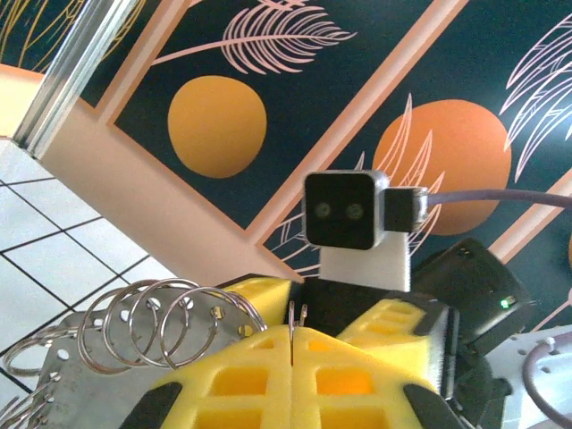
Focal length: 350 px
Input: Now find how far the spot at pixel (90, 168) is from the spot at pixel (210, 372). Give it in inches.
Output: ~27.5 inches
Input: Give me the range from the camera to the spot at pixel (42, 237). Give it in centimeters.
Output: ~45.7 centimeters
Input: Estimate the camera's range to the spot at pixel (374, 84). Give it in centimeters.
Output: ~58.2 centimeters
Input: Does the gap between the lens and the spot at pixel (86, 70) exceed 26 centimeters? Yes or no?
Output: Yes
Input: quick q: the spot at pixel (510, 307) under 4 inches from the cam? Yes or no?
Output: No
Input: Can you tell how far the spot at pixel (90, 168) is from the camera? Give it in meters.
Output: ~0.661 meters
